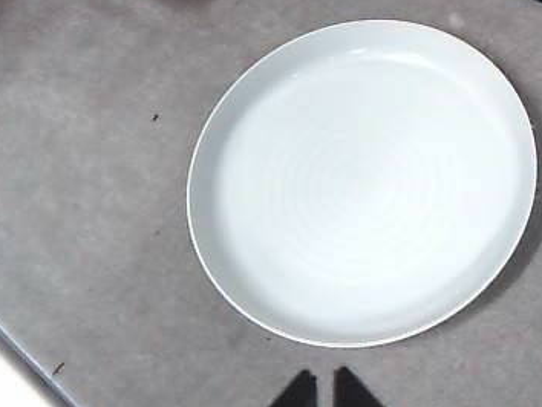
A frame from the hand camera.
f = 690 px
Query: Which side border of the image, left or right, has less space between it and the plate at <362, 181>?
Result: right
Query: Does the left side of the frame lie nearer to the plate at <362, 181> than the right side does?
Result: no
